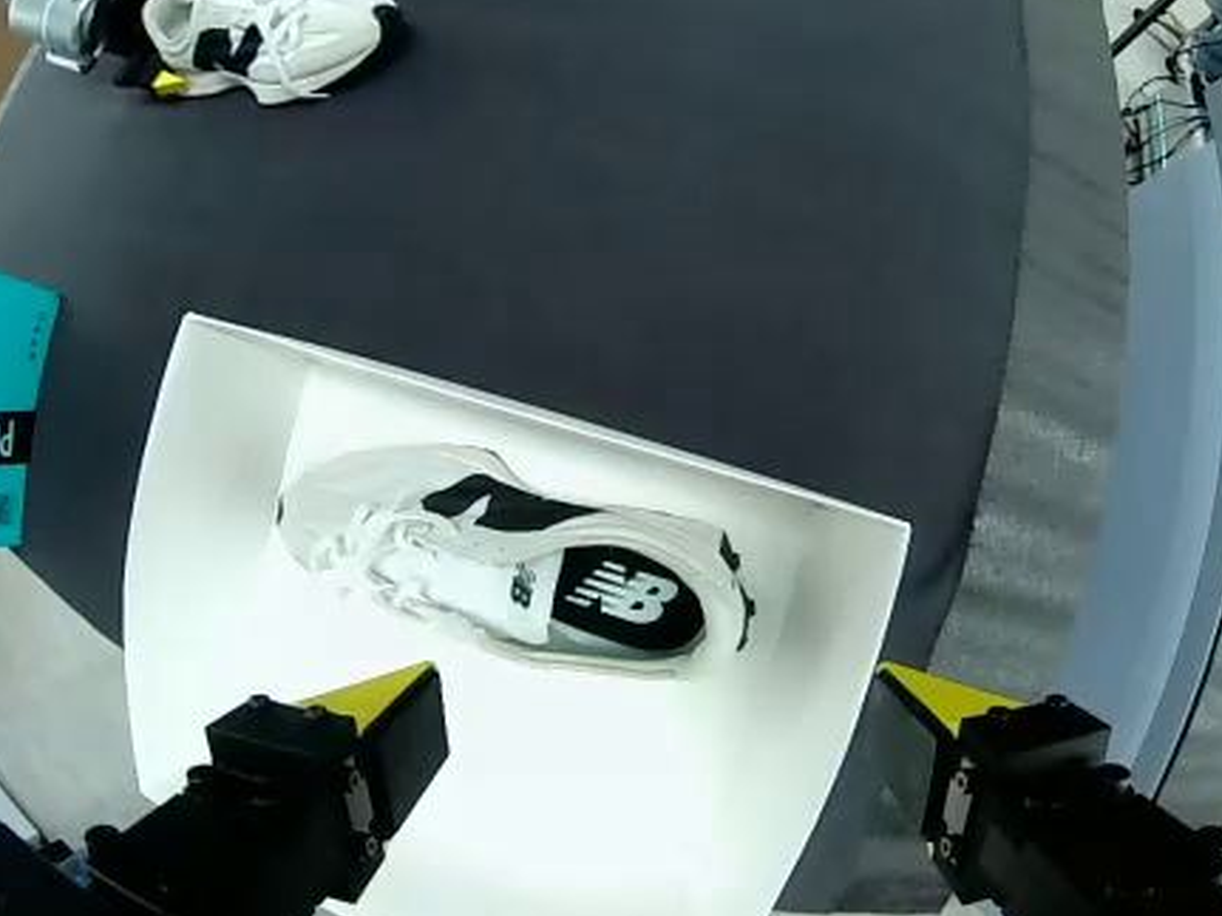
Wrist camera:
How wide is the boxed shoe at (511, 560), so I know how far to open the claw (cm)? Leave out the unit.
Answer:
8.1
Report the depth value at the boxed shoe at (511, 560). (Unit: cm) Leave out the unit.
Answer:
28.5
